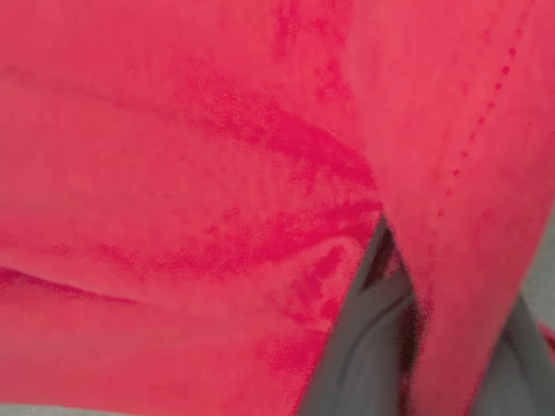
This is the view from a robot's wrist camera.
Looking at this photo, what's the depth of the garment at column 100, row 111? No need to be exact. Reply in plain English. Its depth is about 17 cm.
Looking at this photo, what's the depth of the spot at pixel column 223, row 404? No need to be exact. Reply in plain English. Its depth is about 17 cm.
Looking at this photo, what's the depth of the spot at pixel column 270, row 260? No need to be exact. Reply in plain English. Its depth is about 16 cm.
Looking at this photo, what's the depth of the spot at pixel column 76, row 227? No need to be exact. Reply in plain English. Its depth is about 18 cm.
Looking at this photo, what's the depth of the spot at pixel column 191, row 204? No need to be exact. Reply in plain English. Its depth is about 16 cm.
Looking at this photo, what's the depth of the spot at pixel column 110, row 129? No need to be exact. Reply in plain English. Its depth is about 17 cm.
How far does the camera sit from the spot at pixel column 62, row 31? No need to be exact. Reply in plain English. Somewhere near 17 cm.
